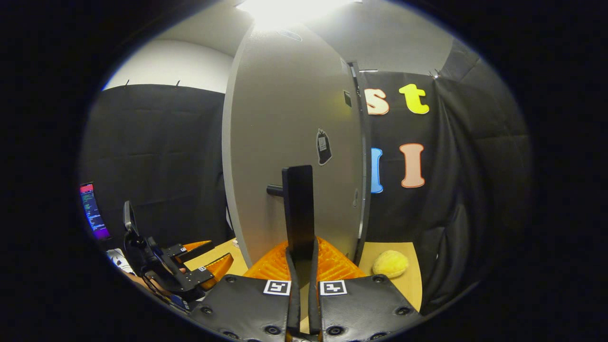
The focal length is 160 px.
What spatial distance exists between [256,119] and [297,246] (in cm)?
12.2

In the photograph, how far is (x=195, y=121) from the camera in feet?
3.280

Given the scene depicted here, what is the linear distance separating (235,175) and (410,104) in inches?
43.93

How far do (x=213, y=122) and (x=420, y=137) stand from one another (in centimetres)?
148.6

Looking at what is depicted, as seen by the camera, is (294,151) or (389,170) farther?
(389,170)

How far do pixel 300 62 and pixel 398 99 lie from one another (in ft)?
3.141

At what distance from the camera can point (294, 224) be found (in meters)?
0.108

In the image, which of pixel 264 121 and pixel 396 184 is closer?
pixel 264 121

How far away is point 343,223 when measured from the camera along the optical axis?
29.8cm

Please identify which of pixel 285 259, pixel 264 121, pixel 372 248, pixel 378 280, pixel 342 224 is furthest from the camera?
pixel 372 248

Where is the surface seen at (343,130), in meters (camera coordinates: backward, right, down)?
(-0.273, 0.075, -0.096)

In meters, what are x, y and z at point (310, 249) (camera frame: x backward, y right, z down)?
(-0.122, 0.006, 0.077)

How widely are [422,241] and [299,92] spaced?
3.864 ft

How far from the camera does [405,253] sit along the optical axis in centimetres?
58.0

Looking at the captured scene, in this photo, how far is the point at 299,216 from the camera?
112mm

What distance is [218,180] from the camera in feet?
3.283

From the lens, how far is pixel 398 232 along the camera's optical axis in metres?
0.805

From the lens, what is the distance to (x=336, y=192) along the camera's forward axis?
0.844 feet

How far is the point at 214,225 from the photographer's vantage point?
1.045 meters

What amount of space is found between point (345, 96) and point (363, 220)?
0.376m

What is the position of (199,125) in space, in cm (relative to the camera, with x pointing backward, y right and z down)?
(-99.7, -89.0, -47.0)

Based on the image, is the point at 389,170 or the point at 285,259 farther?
the point at 389,170

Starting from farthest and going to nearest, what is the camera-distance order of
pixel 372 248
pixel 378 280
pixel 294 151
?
pixel 372 248, pixel 294 151, pixel 378 280
